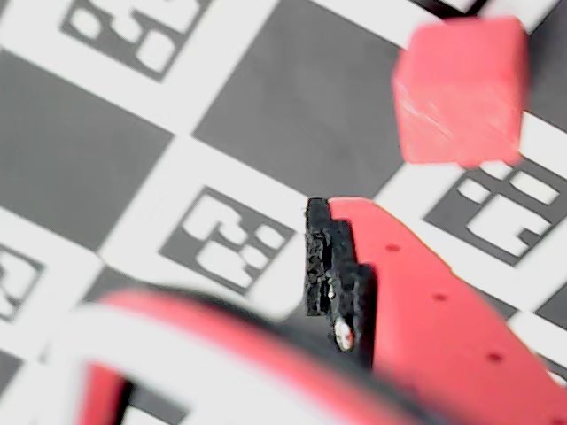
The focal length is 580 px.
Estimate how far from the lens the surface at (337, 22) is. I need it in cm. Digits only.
18.0
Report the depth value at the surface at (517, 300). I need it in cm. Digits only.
22.1
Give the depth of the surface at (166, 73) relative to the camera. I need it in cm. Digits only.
19.7
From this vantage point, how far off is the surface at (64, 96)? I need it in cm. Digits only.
20.8
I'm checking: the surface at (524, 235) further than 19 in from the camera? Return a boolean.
False
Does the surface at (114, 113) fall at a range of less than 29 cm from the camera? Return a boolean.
True
